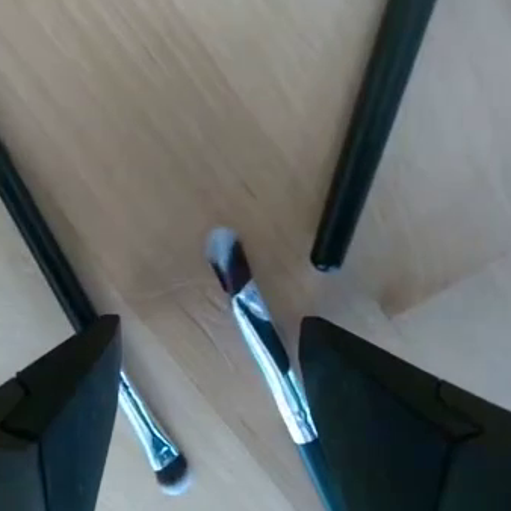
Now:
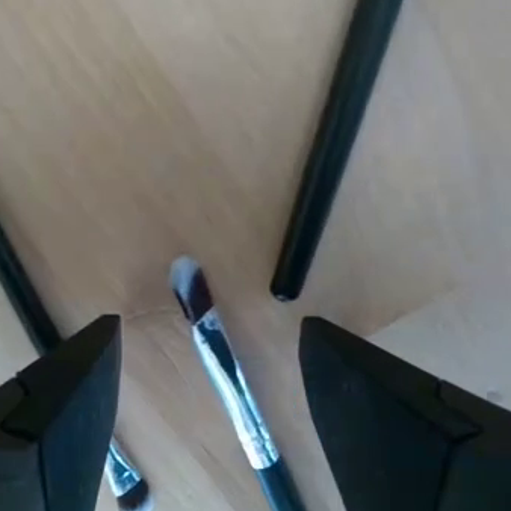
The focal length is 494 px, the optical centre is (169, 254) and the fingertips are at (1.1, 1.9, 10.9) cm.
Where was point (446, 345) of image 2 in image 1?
[497, 313]
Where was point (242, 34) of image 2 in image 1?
out of view
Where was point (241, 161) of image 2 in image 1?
[279, 124]
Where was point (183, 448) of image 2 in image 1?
[222, 422]
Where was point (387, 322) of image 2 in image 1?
[436, 291]
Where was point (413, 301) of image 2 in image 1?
[462, 270]
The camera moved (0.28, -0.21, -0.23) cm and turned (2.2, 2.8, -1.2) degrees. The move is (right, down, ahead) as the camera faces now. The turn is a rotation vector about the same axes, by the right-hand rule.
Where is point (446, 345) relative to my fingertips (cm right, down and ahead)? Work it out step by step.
Match in image 1: (497, 313)
Lens distortion: small
With the camera's turn undone = (497, 313) rotated by (-2.2, -2.8, 1.2) degrees = (464, 337)
Disparity in x = 464 − 446 = 18 px
Pixels from centre = 464 − 169 = 295 px
Depth = (focal length × move right − pixels from centre × move ahead) / disparity = (494 × 0.28 − 295 × (-0.23)) / 18 = (138.32 − (-67.85)) / 18 = 206.17 / 18 = 11.5 cm
Right of the camera = (x − centre x) × depth / focal length = (446 − 169) × 11.5 / 494 = 6.4 cm
Down from the camera = (y − centre y) × depth / focal length = (345 − 254) × 11.5 / 494 = 2.1 cm
From the fingertips = (right, down, depth) − fingertips = (6.4, 2.1, 11.5) − (1.1, 1.9, 10.9) = (5.3, 0.2, 0.6) cm
Is that point where the fingertips would close? no
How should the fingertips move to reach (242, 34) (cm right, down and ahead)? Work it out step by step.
Match in image 1: out of view, so can't triangulate
Estimated depth ≈ 9.6 cm
Right of the camera = (x − centre x) × depth / focal length = (242 − 169) × 9.6 / 494 = 1.4 cm
Down from the camera = (y − centre y) × depth / focal length = (34 − 254) × 9.6 / 494 = -4.3 cm
From the fingertips = (right, down, depth) − fingertips = (1.4, -4.3, 9.6) − (1.1, 1.9, 10.9) = (0.3, -6.2, -1.3) cm
Is that point where the fingertips would close? no
